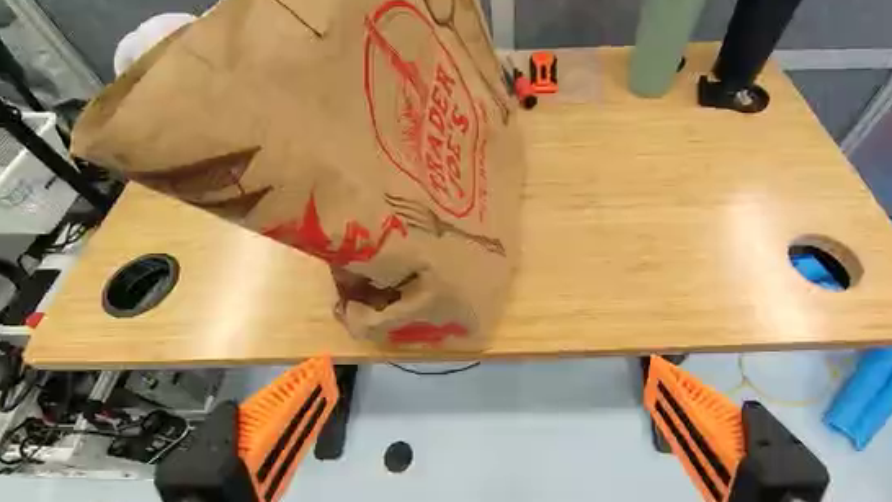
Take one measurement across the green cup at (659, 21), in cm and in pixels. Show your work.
Physical size ≈ 7.5 cm
Opposite edges: (641, 14), (690, 34)
Size in pixels = √((690 − 641)² + (34 − 14)²) = 53 px
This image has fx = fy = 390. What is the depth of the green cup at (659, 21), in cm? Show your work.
Distance from the camera = focal length × physical size ÷ size in pixels = 390 × 7.5 ÷ 53 = 55.2 cm
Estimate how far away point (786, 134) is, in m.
0.583
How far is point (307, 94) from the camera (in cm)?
21.3
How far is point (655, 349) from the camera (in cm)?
41.4
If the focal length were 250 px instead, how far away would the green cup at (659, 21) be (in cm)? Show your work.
Distance from the camera = focal length × physical size ÷ size in pixels = 250 × 7.5 ÷ 53 = 35.4 cm
